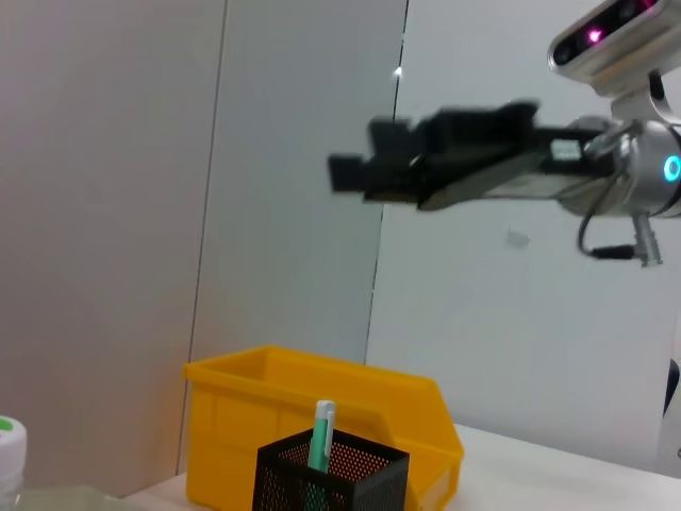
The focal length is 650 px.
the desk at (x=554, y=475) camera range = 0.737 m
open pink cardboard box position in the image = Not in this picture
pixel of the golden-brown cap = No golden-brown cap in view
green-and-white stick position in the image = (x=318, y=433)
